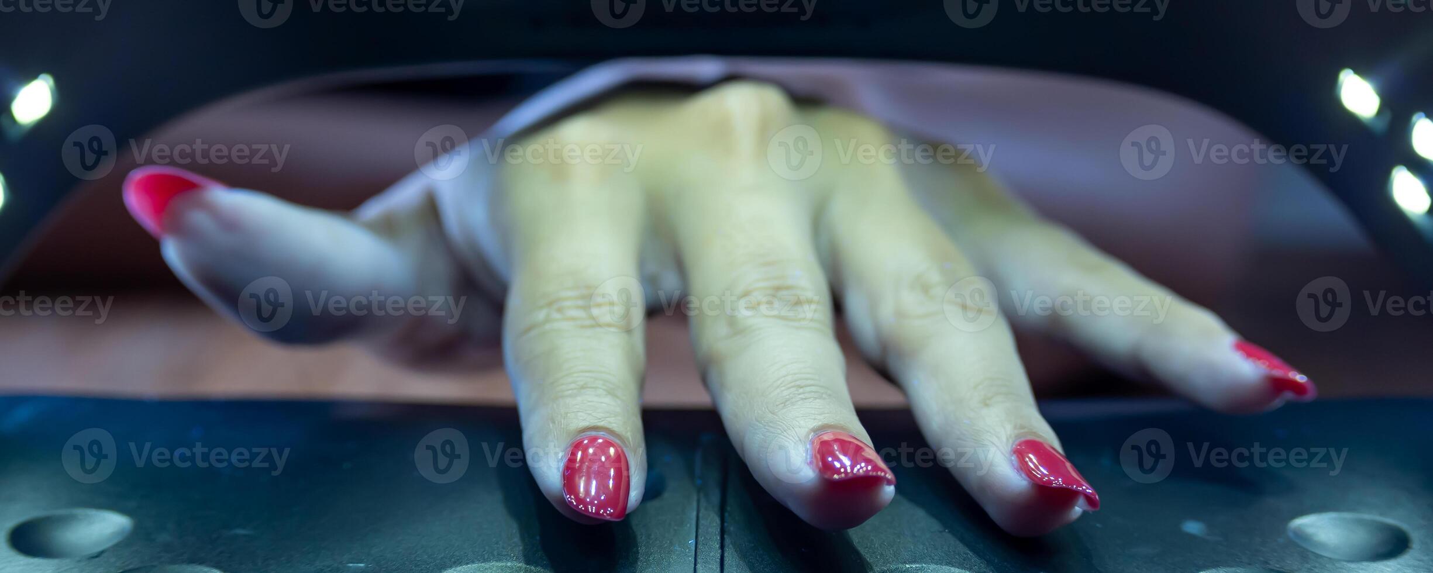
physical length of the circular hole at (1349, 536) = 0.015 metres
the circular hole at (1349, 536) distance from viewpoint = 0.136 metres
